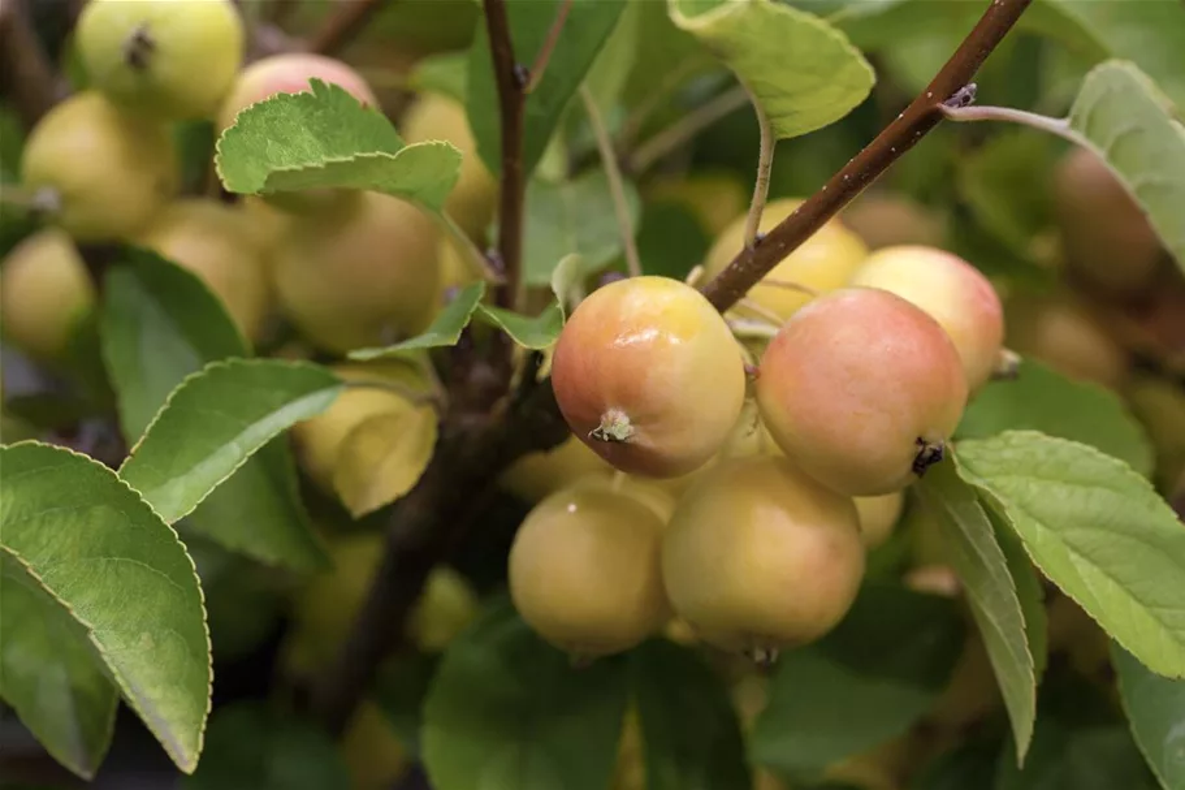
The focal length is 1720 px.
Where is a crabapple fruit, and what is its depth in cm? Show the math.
Position in the image: (863, 389)
Edge pixels: (779, 332), (941, 447)
Apparent size = √((941 − 779)² + (447 − 332)²) = 199 px
Physical size ≈ 2.9 cm
Distance from the camera = focal length × physical size / apparent size = 1720 × 2.9 / 199 = 25.1 cm
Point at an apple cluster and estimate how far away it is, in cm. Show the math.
Position in the image: (747, 443)
Edge pixels: (528, 622), (965, 263)
Apparent size = √((965 − 528)² + (622 − 263)²) = 566 px
Physical size ≈ 8.7 cm
Distance from the camera = focal length × physical size / apparent size = 1720 × 8.7 / 566 = 26.4 cm
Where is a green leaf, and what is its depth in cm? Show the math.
Position in the image: (986, 591)
Edge pixels: (942, 463), (1023, 760)
Apparent size = √((1023 − 942)² + (760 − 463)²) = 308 px
Physical size ≈ 4.8 cm
Distance from the camera = focal length × physical size / apparent size = 1720 × 4.8 / 308 = 26.8 cm
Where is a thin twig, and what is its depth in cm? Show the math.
Position in the image: (613, 181)
Edge pixels: (587, 86), (639, 276)
Apparent size = √((639 − 587)² + (276 − 86)²) = 197 px
Physical size ≈ 3.7 cm
Distance from the camera = focal length × physical size / apparent size = 1720 × 3.7 / 197 = 32.3 cm
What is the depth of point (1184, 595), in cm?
26.2
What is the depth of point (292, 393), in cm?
29.8
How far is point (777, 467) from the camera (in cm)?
27.1
